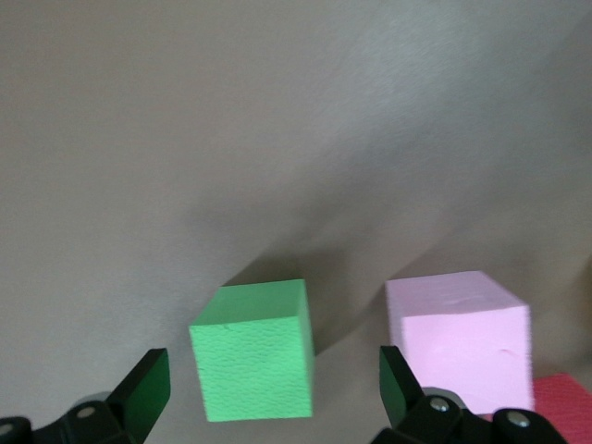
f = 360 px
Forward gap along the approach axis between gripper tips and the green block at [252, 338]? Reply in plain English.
Along the tool axis, the green block at [252, 338] sits beyond the tool tip by 2.9 cm.
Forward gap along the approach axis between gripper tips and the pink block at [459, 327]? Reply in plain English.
Along the tool axis, the pink block at [459, 327] sits beyond the tool tip by 2.2 cm.
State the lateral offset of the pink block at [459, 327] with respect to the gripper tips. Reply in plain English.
The horizontal offset in the image from the tool tip to the pink block at [459, 327] is 9.5 cm to the right.
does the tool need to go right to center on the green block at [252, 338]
No
